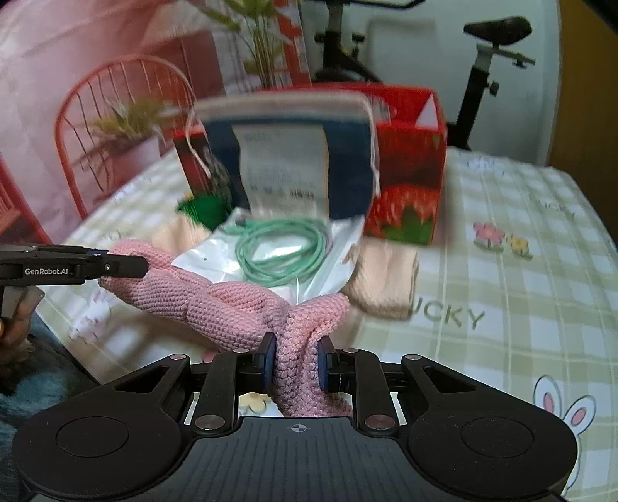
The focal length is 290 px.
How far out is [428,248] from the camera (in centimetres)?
27.8

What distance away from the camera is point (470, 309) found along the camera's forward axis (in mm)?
217

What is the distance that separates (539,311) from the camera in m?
0.195

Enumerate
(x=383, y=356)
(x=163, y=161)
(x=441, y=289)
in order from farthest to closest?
(x=163, y=161), (x=441, y=289), (x=383, y=356)

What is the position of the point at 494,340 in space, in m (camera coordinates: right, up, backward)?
(0.161, -0.057, -0.189)

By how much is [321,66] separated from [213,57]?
22.00 inches

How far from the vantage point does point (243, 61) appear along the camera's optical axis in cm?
72.3

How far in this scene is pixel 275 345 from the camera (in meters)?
0.124

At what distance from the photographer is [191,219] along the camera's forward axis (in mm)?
300

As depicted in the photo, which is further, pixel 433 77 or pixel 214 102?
pixel 433 77

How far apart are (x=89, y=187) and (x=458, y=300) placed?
0.773m

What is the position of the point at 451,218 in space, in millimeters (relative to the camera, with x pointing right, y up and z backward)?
(186, 62, -308)

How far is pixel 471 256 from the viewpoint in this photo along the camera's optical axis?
261 mm

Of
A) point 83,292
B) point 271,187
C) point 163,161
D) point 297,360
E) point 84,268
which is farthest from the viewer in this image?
point 163,161

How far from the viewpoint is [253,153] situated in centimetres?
24.9

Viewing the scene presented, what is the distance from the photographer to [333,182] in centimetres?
23.4

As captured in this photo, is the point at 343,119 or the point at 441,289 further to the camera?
the point at 441,289

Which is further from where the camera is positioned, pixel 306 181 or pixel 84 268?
pixel 306 181

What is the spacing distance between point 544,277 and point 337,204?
23.4 cm

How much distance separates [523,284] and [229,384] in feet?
0.934

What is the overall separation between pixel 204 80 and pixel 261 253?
711 mm

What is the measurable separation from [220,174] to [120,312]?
0.199 m

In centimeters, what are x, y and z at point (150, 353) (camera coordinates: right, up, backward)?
(-13.8, -7.8, -23.9)
